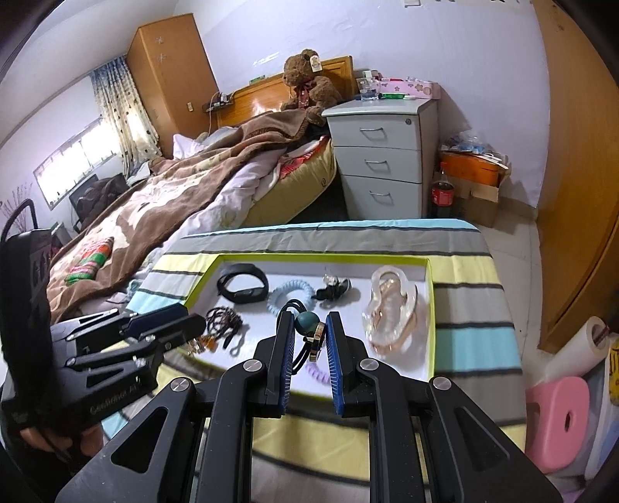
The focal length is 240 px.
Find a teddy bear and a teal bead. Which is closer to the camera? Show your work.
Teddy bear: pixel (317, 93), depth ≈ 90.4 cm
Teal bead: pixel (308, 320), depth ≈ 11.7 cm
Compare the depths: 11.7 < 90.4
Closer to the camera: teal bead
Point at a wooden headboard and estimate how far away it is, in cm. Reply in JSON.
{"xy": [263, 96], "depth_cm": 144.1}
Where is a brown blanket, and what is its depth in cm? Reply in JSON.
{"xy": [149, 212], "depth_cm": 77.7}
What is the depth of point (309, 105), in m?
0.986
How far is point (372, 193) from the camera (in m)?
1.008
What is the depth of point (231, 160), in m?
0.880
